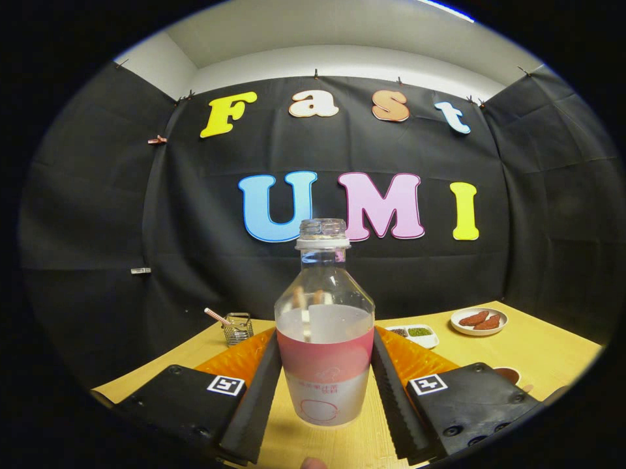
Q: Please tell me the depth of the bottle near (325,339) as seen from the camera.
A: 4 inches.
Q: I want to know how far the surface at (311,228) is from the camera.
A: 5 inches.
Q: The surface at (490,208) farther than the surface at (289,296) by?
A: 28 inches.
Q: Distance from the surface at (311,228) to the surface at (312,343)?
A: 3 inches.
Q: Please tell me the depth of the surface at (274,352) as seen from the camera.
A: 4 inches.
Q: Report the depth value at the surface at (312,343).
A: 4 inches.
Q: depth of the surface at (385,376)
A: 3 inches.
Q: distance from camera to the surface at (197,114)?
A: 34 inches.
